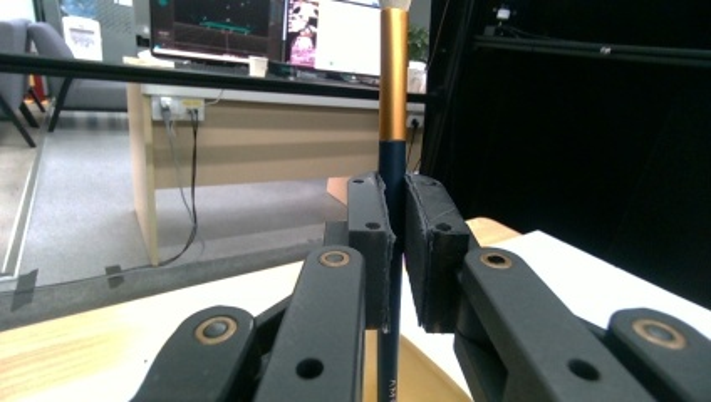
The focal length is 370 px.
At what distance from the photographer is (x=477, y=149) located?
149.5 cm

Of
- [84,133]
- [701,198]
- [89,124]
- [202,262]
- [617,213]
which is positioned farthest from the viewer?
[89,124]

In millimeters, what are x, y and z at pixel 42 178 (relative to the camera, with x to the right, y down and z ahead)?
(-1817, -133, 2096)

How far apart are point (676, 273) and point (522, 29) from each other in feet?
3.056

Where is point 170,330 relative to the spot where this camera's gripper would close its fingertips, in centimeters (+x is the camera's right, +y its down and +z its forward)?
(-17.6, 11.5, 21.4)

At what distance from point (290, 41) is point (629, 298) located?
1.721 metres

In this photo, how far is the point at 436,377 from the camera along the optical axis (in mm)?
166

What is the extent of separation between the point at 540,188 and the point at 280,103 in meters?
1.056

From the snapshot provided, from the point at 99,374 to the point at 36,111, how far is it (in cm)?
390.0

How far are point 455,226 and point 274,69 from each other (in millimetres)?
1807

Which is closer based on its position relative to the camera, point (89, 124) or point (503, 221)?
point (503, 221)

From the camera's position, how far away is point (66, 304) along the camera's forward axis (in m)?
1.251

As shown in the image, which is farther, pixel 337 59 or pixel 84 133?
pixel 84 133

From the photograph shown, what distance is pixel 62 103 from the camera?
2890mm

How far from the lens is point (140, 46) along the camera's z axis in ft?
10.249

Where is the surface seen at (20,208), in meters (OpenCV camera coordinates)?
(-1.634, 0.036, 1.764)

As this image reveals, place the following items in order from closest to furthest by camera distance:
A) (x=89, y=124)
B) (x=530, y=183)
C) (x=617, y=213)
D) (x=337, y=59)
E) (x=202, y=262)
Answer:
(x=617, y=213) < (x=530, y=183) < (x=202, y=262) < (x=337, y=59) < (x=89, y=124)

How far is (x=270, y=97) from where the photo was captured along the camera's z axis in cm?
147.8

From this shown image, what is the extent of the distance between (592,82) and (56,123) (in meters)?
3.780

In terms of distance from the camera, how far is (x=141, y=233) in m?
1.701

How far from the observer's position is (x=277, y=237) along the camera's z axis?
1.846 meters

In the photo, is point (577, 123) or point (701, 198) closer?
point (701, 198)

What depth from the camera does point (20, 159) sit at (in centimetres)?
228.5

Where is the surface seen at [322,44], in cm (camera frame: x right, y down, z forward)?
(-16.7, -79.8, 184.6)

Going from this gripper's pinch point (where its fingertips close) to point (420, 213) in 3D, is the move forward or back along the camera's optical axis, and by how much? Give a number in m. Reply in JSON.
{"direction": "back", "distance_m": 0.023}

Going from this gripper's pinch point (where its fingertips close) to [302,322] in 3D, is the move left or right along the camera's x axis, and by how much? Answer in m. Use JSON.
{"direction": "left", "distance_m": 0.018}

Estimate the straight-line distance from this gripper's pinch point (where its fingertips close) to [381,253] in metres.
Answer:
0.032
